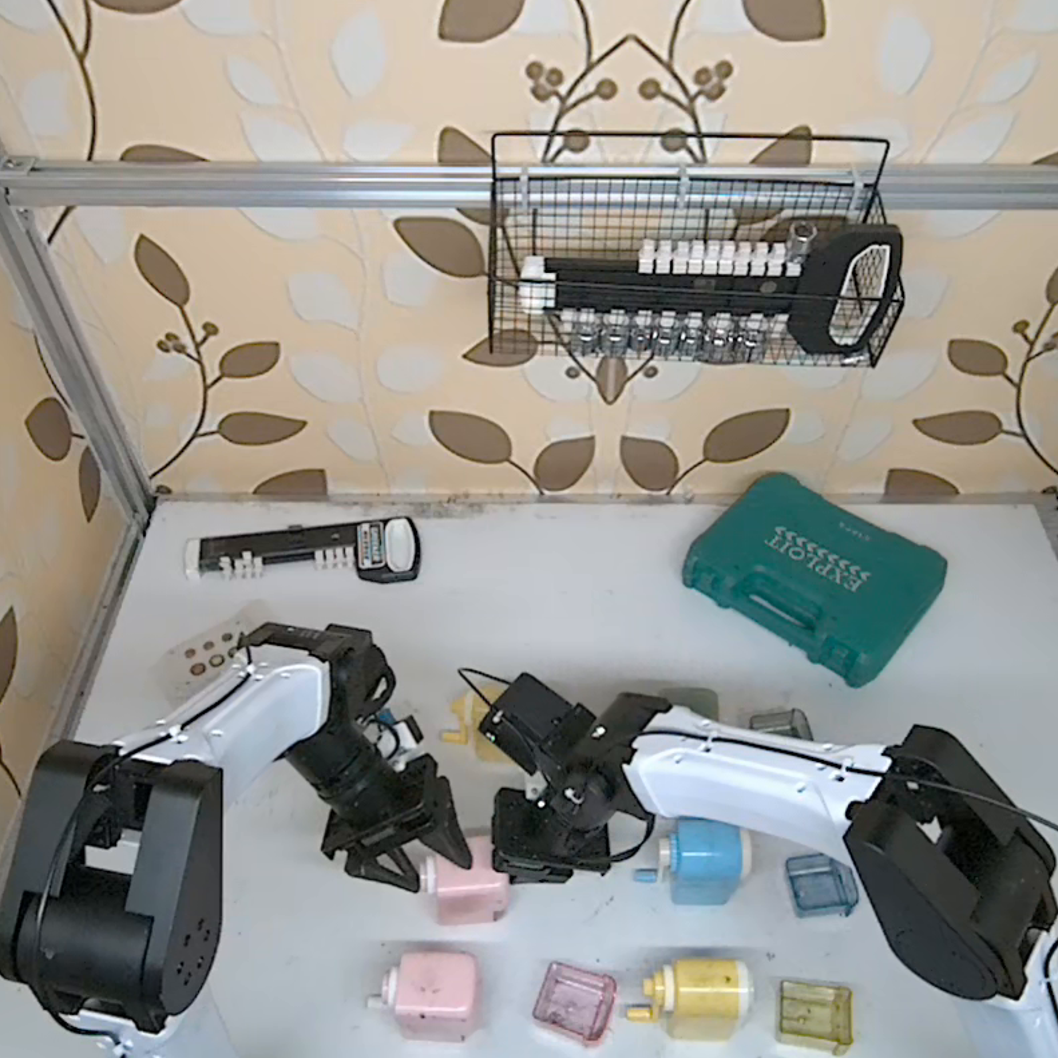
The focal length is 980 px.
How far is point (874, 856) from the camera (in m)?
0.509
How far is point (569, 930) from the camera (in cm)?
89.5
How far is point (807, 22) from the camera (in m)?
0.835
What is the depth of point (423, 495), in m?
1.256
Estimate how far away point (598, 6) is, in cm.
82.8
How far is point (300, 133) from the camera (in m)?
0.908
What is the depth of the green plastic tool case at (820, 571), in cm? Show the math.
Edges: (725, 513), (915, 629)
Physical size: about 25.0 cm
Size in pixels = sqrt((915 - 725)^2 + (629 - 513)^2) = 223 px
Distance from the camera = focal length * physical size / size in pixels = 980 * 25.0 / 223 = 109.9 cm
